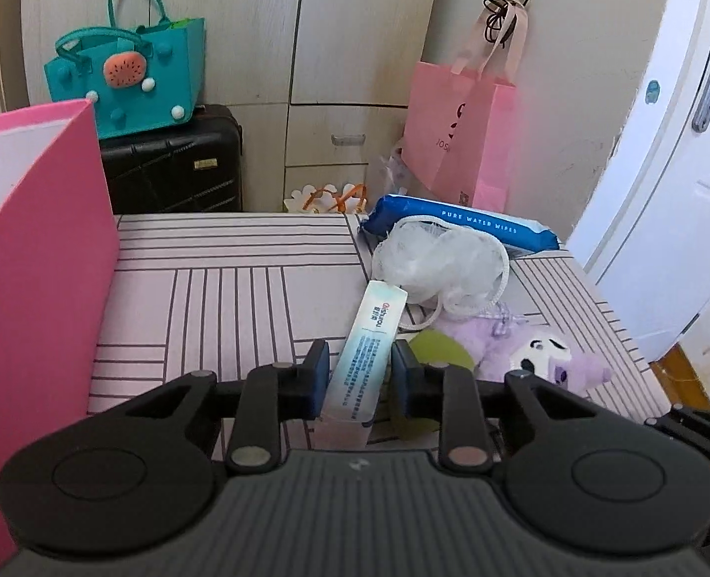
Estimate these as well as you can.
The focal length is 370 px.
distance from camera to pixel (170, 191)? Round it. 69 cm.
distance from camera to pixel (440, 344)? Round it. 17 cm.
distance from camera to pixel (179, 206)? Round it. 72 cm.
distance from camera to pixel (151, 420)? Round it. 7 cm.
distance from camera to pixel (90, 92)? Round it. 49 cm.
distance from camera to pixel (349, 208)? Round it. 105 cm.
